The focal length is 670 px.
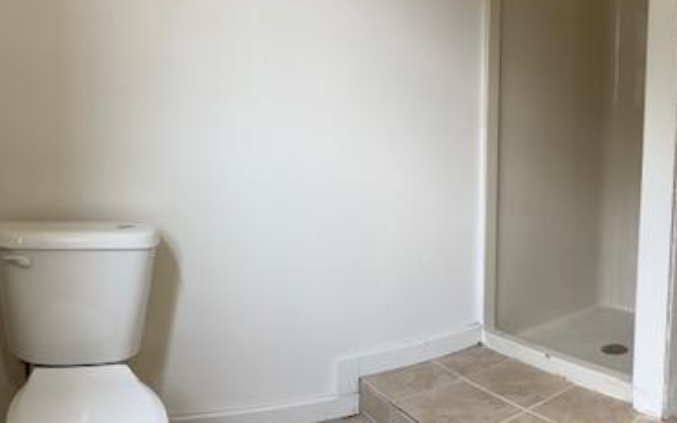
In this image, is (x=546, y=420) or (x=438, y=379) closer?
(x=546, y=420)

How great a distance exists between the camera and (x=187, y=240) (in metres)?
2.14

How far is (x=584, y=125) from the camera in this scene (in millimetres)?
3074

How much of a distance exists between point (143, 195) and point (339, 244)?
2.12ft

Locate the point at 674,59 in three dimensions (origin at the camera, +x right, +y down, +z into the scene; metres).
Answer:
(0.93, -0.42, 1.83)

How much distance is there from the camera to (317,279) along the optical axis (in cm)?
230

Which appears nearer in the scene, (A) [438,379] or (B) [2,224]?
(B) [2,224]

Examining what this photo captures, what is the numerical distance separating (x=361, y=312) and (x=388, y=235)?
0.29 m

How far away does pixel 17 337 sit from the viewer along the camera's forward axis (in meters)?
1.81

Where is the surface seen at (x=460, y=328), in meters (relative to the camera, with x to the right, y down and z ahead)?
(0.48, 0.46, 2.59)

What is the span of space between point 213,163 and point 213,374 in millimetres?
676

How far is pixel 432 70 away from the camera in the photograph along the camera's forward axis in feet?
8.03

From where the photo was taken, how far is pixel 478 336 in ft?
8.63

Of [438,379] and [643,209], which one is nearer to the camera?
[643,209]

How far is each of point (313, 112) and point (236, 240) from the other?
0.48m

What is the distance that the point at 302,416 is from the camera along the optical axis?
7.55 ft

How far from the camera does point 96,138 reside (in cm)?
205

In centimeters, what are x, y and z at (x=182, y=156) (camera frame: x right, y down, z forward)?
(-47, -16, 211)

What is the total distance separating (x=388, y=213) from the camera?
2402 mm

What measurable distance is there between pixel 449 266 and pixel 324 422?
0.74 meters

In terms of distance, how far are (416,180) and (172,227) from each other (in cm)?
87
